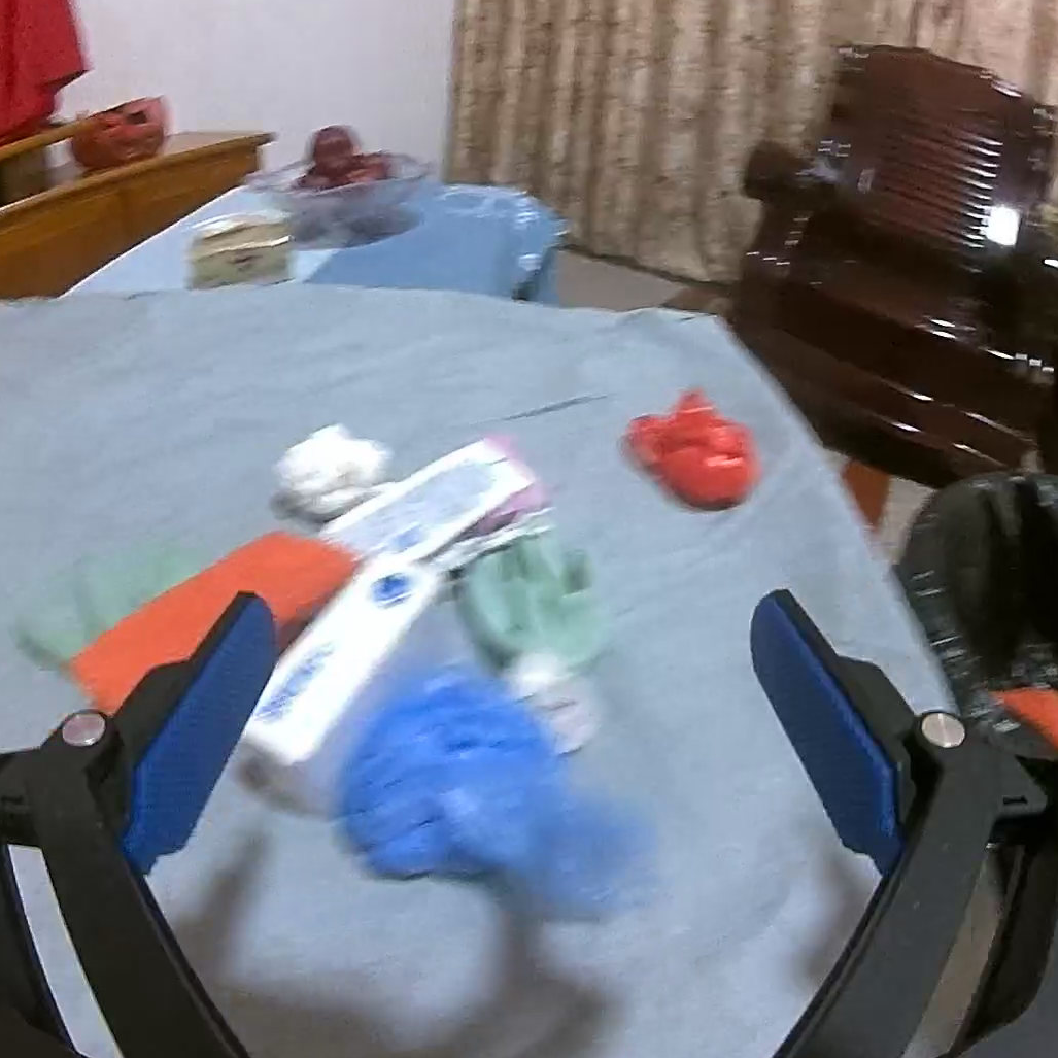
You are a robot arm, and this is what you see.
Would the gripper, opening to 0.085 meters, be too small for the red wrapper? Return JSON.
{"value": false}
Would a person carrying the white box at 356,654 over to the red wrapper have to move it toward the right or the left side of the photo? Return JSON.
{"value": "right"}
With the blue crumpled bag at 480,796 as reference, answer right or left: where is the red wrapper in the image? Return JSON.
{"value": "right"}
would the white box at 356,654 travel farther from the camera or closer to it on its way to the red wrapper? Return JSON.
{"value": "farther"}
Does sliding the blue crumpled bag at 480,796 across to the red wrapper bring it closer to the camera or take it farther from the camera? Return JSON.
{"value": "farther"}
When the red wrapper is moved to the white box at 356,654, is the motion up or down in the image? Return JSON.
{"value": "down"}
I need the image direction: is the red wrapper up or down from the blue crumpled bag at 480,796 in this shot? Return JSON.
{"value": "up"}
